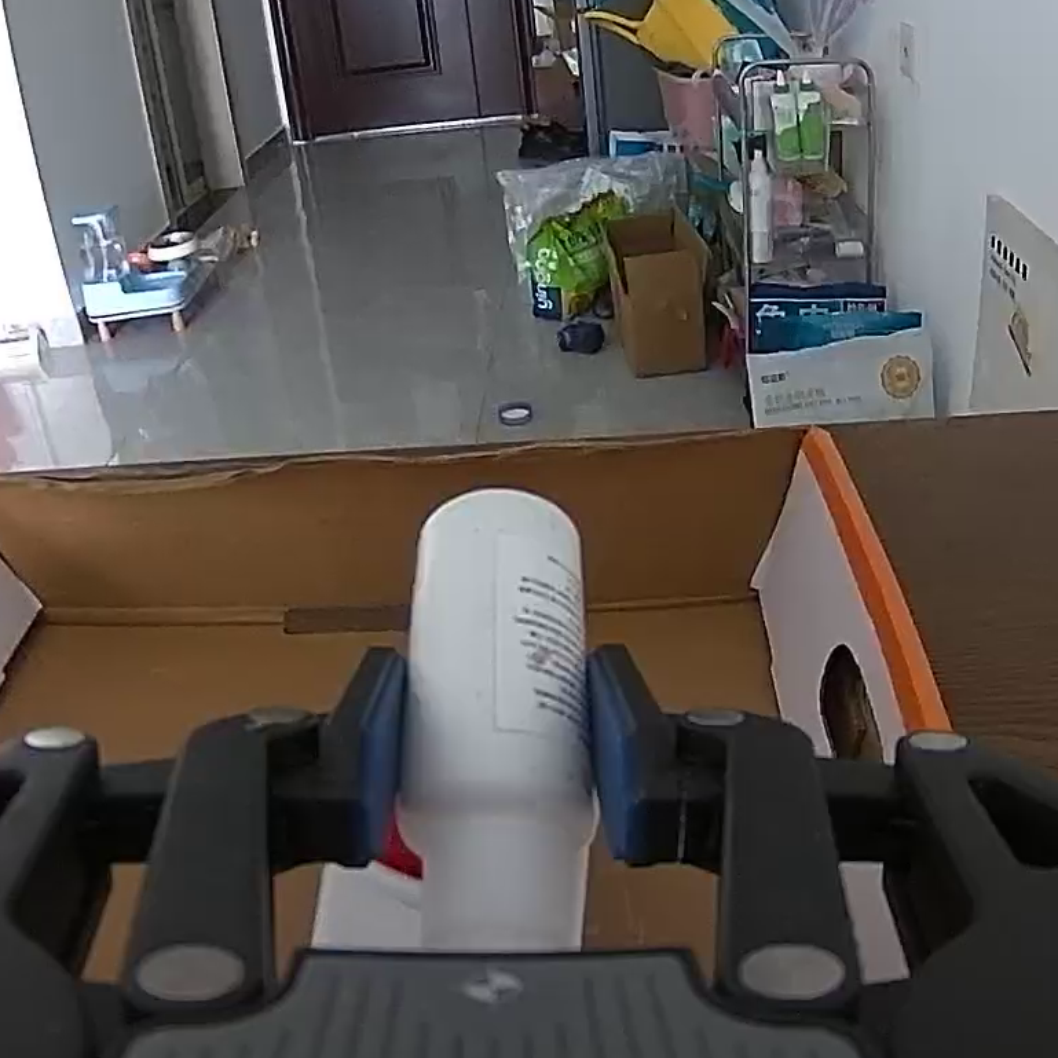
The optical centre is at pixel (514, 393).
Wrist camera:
Provide the 3D position vector of the white cylindrical bottle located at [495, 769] in the camera's frame, axes x forward, y right, z up, in inches.
=> (4.5, 0.0, -1.6)
